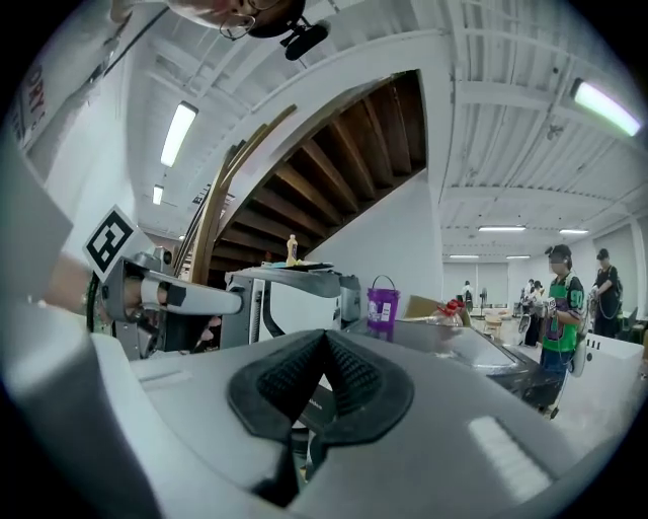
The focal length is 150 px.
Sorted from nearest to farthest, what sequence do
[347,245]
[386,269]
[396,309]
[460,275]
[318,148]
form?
[396,309], [318,148], [386,269], [347,245], [460,275]

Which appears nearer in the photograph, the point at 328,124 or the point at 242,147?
the point at 328,124

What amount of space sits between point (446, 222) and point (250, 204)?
400.6cm

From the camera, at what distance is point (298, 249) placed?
2235mm

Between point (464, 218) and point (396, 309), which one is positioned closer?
point (396, 309)

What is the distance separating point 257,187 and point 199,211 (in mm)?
1256

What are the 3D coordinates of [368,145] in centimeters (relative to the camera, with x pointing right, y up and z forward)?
(36.8, 98.1, 118.7)

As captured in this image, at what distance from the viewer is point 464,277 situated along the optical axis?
14.486 feet

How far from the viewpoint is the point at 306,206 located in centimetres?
159.1

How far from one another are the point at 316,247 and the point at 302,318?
5.146 feet

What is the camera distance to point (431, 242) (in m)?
1.55

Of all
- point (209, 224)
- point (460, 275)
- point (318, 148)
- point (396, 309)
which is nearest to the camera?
point (396, 309)

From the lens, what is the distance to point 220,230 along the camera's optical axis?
1.25 meters

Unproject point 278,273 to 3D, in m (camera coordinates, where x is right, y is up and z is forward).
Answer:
(-0.246, -0.096, 0.759)

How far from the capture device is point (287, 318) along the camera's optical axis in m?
0.67

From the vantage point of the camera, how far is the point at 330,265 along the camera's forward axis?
0.90 meters

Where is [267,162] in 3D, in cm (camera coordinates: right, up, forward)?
(-45.5, 70.2, 103.0)

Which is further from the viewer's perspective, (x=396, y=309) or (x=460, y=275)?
(x=460, y=275)

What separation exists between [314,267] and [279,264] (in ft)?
1.00

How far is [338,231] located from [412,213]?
3.187ft

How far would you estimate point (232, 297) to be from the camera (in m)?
0.13

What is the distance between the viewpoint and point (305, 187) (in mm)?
1330

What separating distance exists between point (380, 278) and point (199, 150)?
3036 mm
